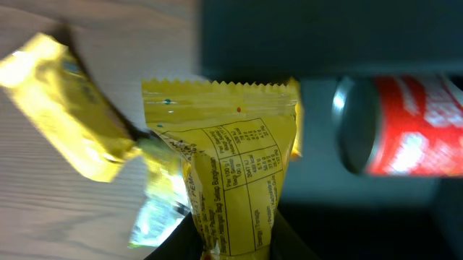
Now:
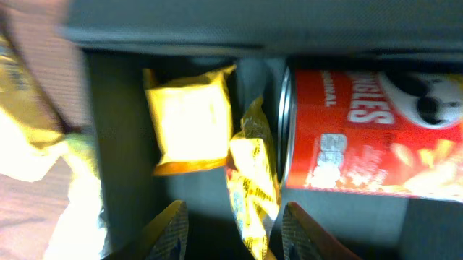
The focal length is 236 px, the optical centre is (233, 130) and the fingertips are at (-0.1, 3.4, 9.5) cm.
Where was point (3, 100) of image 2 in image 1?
[78, 115]
